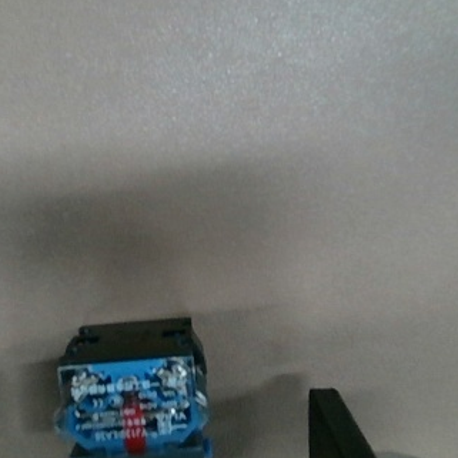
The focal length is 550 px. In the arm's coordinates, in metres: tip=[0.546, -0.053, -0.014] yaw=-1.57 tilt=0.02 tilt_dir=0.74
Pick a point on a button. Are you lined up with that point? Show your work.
Button: at (130, 413)
Going straight down, the gripper lands at: (146, 400)
Gap right in the picture ~ -0.002 m
Gap up in the picture ~ 0.011 m (as if seen from straight overhead; perspective puts the point's pixel below the landing spot)
Picture right, in the arm's axes = (cos(yaw), sin(yaw)) = (cos(-1.57), sin(-1.57)) = (0.001, -1.000)
Picture up, in the arm's axes = (-sin(yaw), cos(yaw)) = (1.000, 0.001)
Move = gap right * picture right + gap up * picture up = -0.002 * (0.001, -1.000) + 0.011 * (1.000, 0.001) = (0.011, 0.002) m
Goal = tip + move = (0.546, -0.053) + (0.011, 0.002) = (0.557, -0.051) m
Distance to move = sqrt(0.011**2 + 0.002**2) = 0.011 m
Lined up (within 0.02 m)? 0.011 < 0.02, so yes
